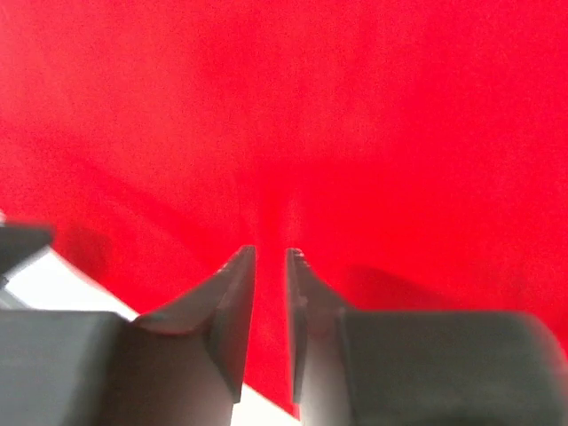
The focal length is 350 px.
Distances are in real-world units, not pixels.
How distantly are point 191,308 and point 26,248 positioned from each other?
26.6 cm

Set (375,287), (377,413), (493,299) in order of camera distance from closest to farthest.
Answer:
(377,413)
(493,299)
(375,287)

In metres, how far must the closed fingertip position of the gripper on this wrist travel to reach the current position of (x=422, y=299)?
0.098

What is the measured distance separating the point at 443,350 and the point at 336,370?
0.034 ft

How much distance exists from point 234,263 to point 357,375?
0.312 ft

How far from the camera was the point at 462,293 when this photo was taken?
182 mm

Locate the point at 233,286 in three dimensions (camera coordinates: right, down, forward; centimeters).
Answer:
(-1.4, 1.9, 9.9)

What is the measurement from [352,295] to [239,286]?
0.413ft

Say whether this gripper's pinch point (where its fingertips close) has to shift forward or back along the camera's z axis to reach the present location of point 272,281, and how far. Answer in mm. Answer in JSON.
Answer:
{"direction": "forward", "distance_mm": 88}

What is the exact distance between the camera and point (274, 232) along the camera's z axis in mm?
232

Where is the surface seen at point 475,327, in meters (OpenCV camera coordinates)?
(0.019, 0.011, 0.034)

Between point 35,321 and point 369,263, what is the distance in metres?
0.186

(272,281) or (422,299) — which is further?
(272,281)

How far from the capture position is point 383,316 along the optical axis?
1.38 inches

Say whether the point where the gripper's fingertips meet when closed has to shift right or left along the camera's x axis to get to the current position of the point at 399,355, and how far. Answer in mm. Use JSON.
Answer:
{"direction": "right", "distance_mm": 17}

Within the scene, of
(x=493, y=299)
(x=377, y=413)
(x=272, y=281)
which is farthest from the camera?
(x=272, y=281)

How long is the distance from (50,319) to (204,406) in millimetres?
43

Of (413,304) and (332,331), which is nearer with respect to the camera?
(332,331)

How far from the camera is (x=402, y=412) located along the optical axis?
30 millimetres

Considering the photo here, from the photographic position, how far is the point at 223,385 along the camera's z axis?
0.235ft

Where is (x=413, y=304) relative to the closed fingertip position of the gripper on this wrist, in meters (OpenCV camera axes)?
(0.079, 0.032, 0.045)

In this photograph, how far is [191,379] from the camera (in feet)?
0.191

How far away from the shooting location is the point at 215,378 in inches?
2.48

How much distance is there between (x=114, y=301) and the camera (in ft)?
1.123

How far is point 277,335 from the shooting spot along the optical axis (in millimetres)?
241

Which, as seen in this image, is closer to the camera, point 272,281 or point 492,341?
point 492,341

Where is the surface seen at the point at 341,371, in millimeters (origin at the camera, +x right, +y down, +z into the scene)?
(5, 14, 32)
